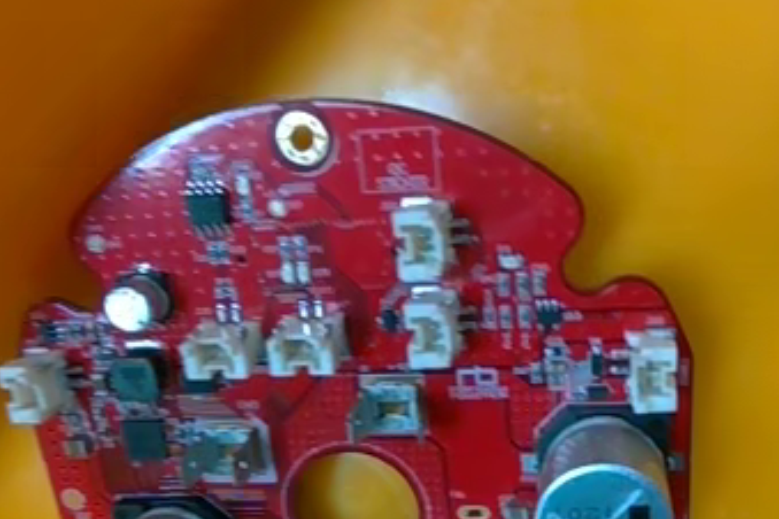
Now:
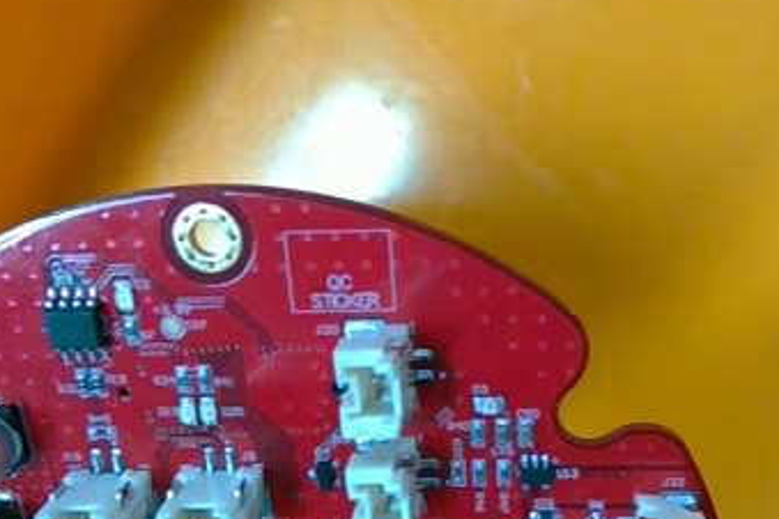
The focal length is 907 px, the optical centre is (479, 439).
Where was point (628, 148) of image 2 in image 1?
out of view
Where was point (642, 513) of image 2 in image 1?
moved
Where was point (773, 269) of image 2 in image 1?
out of view
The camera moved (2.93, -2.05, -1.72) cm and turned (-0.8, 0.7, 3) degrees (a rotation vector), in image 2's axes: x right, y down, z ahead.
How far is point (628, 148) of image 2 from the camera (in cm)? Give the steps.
In image 1: out of view, so can't triangulate
Estimated depth ≈ 12.4 cm
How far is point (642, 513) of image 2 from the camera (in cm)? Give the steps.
In image 1: it moved, so can't triangulate
Estimated depth ≈ 8.9 cm
